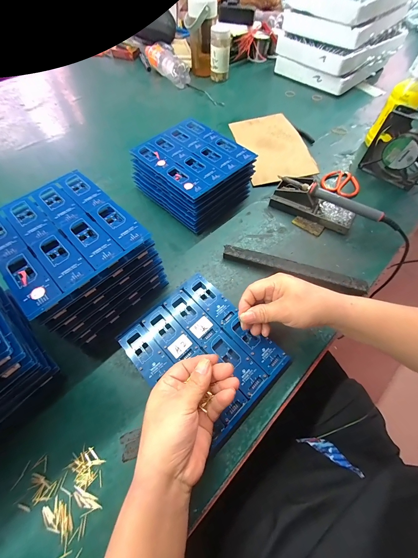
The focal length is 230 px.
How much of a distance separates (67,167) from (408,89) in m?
0.766

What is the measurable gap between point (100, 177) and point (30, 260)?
1.064 feet

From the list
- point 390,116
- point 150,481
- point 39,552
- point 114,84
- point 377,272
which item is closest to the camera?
point 150,481

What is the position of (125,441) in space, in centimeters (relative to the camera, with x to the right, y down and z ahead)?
(-10.3, 20.1, 28.8)

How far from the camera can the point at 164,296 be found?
1.230ft

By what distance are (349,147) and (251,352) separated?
0.589 m

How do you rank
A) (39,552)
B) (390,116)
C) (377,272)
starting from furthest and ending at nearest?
(390,116) → (377,272) → (39,552)

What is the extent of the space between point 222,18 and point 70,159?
0.742 m

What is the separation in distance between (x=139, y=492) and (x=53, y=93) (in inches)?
39.38

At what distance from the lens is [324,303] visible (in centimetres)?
27.2

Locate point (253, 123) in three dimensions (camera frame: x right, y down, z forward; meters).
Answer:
(0.120, -0.416, 0.623)

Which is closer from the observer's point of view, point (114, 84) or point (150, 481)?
point (150, 481)

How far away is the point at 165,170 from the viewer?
424 mm

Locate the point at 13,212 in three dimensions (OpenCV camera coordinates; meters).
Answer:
(-0.268, -0.091, 0.319)

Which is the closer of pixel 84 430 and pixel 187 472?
pixel 187 472

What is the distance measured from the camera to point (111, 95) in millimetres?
732

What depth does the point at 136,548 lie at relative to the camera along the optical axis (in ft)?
0.604

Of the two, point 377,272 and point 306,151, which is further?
point 306,151

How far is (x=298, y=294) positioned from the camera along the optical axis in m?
0.275

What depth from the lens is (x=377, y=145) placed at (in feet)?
1.690

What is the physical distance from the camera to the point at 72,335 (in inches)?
12.34

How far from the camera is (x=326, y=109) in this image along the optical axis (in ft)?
2.269

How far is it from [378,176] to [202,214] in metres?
0.421
